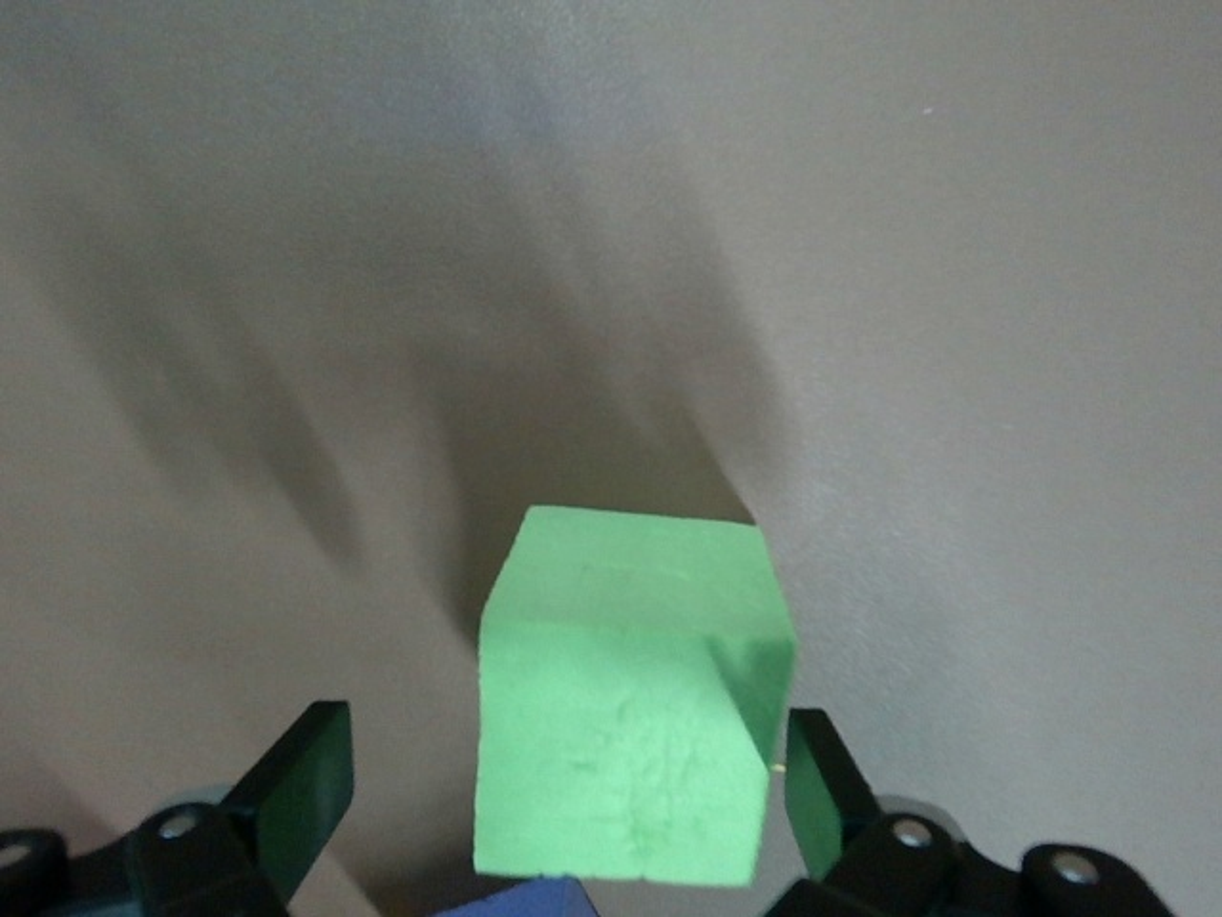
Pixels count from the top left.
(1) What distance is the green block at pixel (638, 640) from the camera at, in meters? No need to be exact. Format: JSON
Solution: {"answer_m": 0.14}
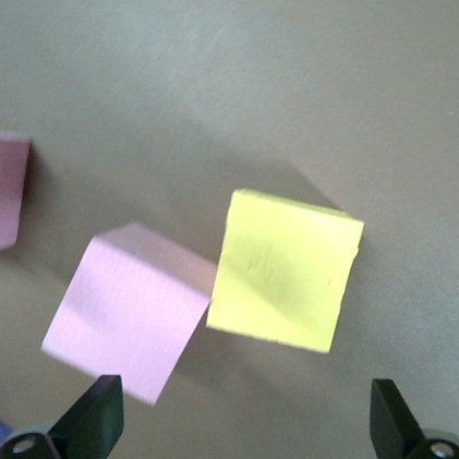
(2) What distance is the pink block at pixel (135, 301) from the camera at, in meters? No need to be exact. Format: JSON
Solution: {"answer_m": 0.19}
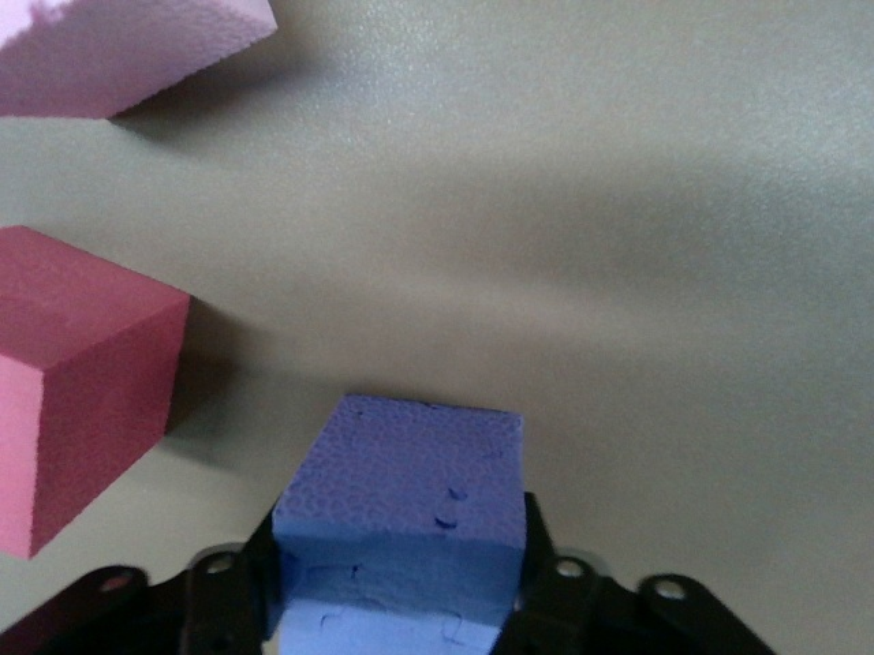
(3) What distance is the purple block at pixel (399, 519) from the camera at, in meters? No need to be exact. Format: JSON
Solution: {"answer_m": 0.12}
